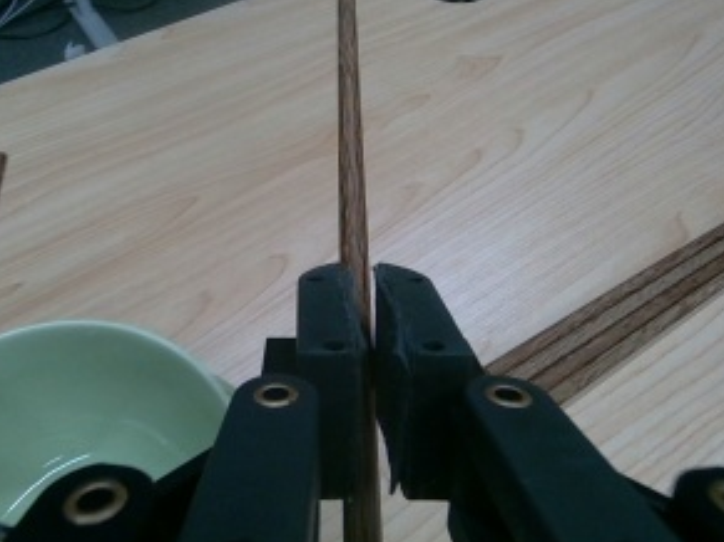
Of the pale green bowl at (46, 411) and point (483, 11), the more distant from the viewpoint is point (483, 11).
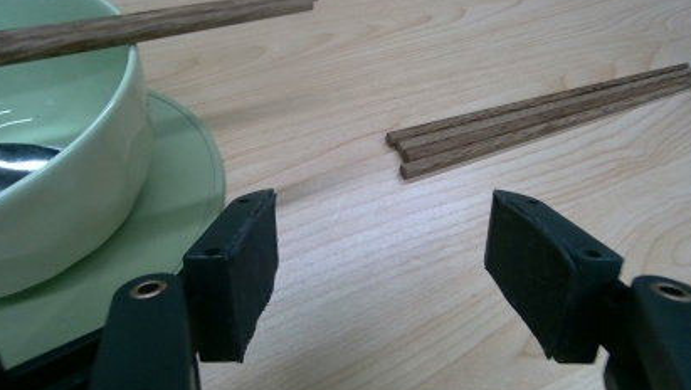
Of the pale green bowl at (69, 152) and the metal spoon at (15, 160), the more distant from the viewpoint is the metal spoon.
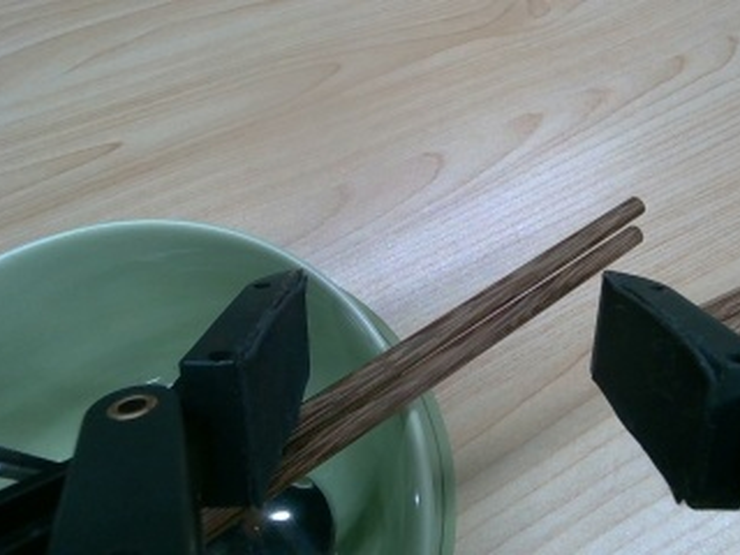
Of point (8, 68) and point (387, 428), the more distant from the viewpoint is point (8, 68).
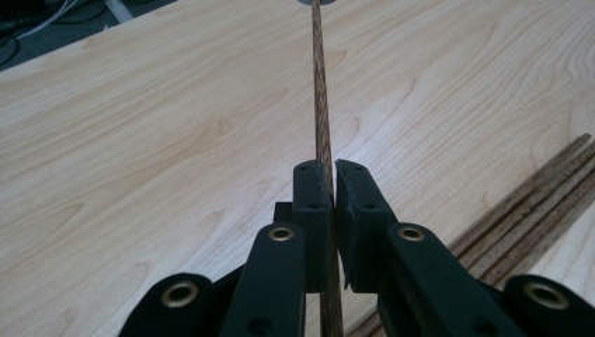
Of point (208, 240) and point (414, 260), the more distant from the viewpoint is point (208, 240).
